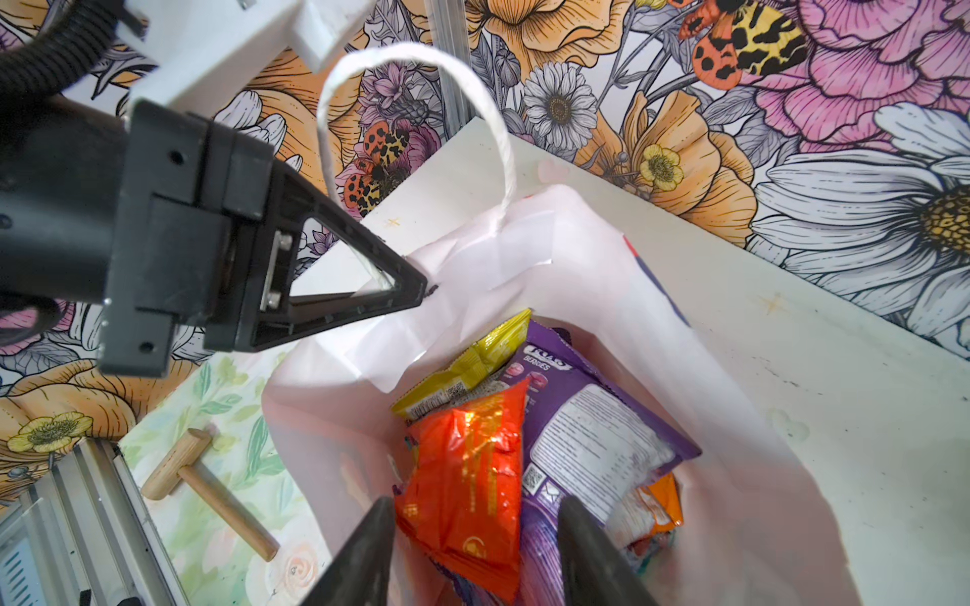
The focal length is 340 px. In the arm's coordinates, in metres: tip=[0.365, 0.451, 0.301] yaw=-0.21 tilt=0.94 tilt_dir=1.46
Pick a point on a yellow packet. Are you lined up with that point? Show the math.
Yellow packet: pixel (483, 358)
Spot straight below the gripper: (510, 508)
Error right in the picture ≈ -0.011 m
Error up in the picture ≈ 0.099 m
Picture right, in the arm's axes = (cos(yaw), sin(yaw)) = (cos(-0.21), sin(-0.21)) = (0.978, -0.208)
Picture up, in the arm's axes = (-sin(yaw), cos(yaw)) = (0.208, 0.978)
Move = error right · picture right + error up · picture up = -0.011 · (0.978, -0.208) + 0.099 · (0.208, 0.978) = (0.010, 0.099) m
New position = tip + move = (0.365, 0.451) + (0.010, 0.099) = (0.375, 0.550) m
Distance to move = √(0.010² + 0.099²) = 0.100 m
Lined up (within 0.02 m)? 0.100 ≥ 0.02, so no
